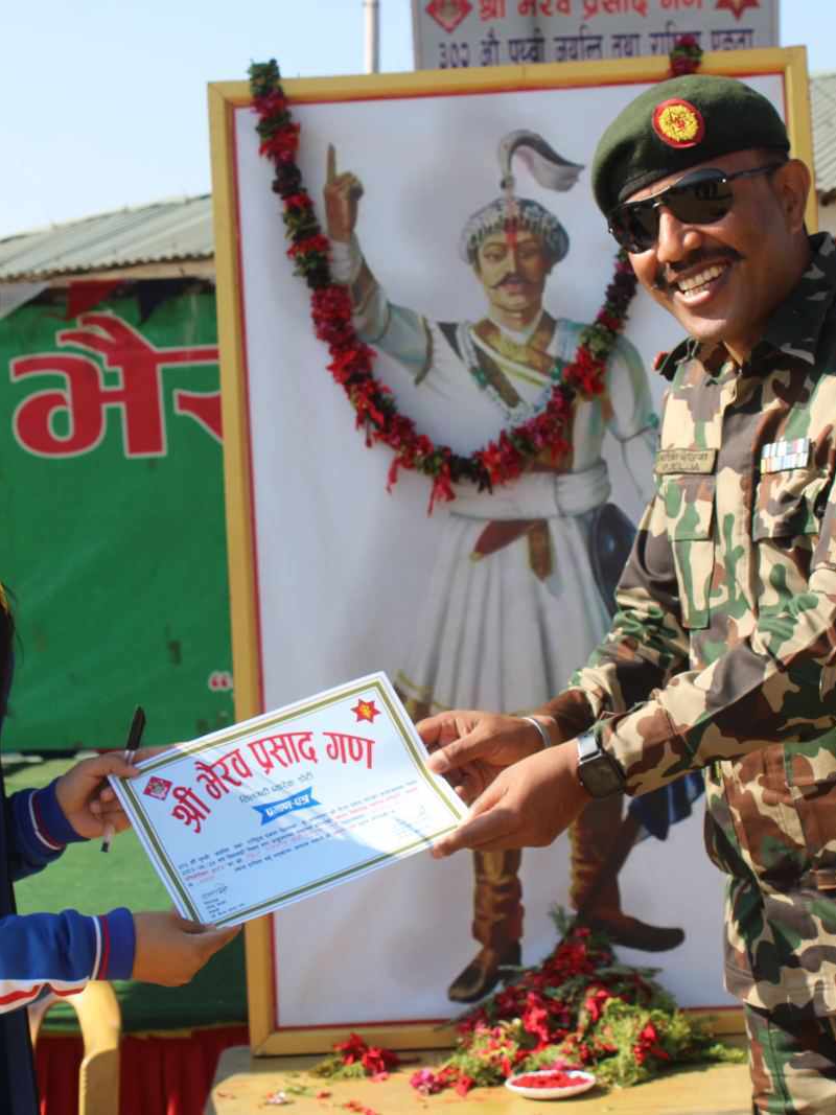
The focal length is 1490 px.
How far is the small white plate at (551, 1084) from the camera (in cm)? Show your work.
Opposite edges: (504, 1085), (597, 1084)
Real size: about 19.7 cm
Apparent size = sqrt((597 - 504)^2 + (1085 - 1084)^2) = 93 px
Distance = focal length * real size / apparent size = 1490 * 19.7 / 93 = 315.6 cm
